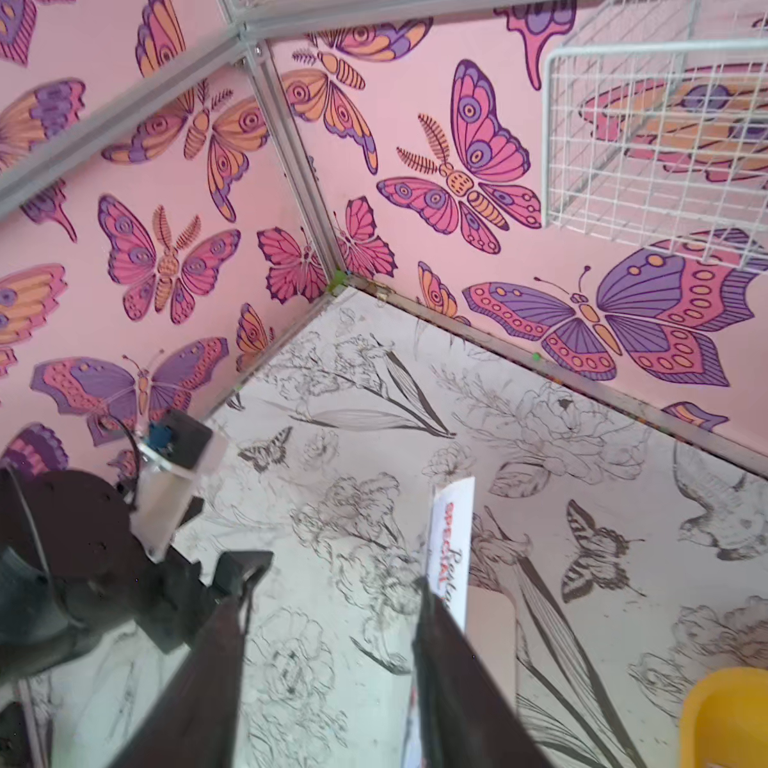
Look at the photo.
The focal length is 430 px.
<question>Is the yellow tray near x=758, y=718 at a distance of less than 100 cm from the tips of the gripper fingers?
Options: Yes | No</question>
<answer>Yes</answer>
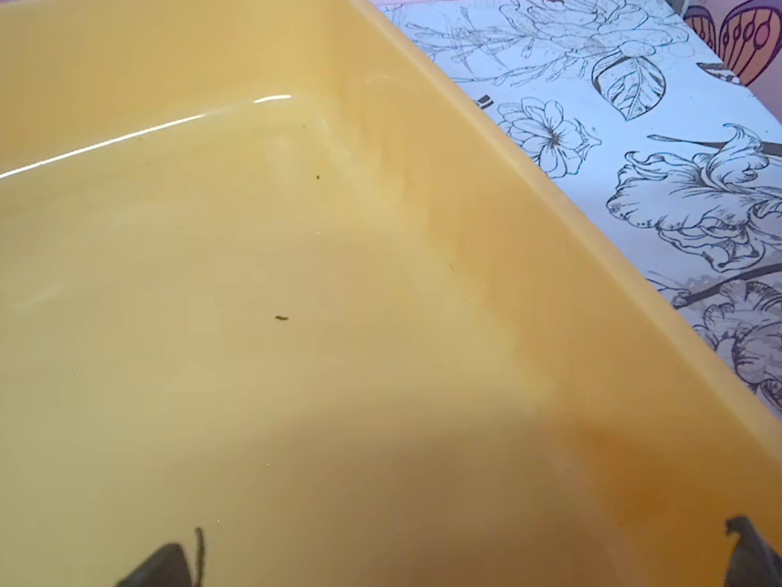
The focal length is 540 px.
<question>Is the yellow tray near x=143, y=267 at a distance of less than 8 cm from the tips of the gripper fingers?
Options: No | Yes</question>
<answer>No</answer>
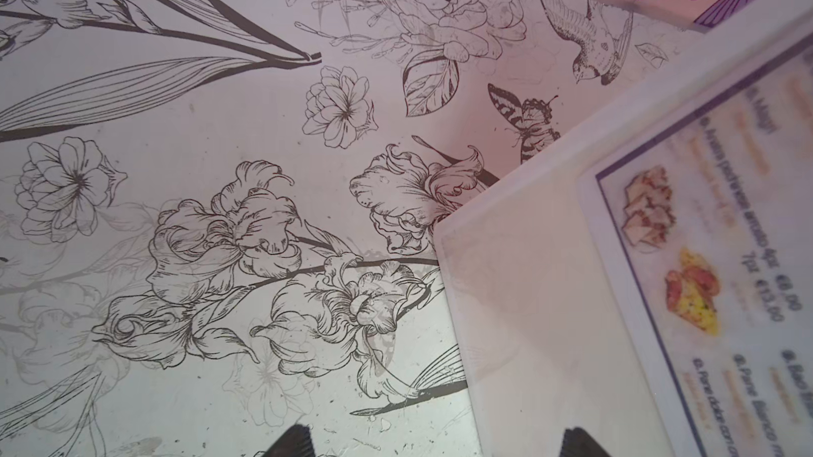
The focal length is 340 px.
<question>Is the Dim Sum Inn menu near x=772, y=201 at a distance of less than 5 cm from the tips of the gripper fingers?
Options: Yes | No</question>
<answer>No</answer>
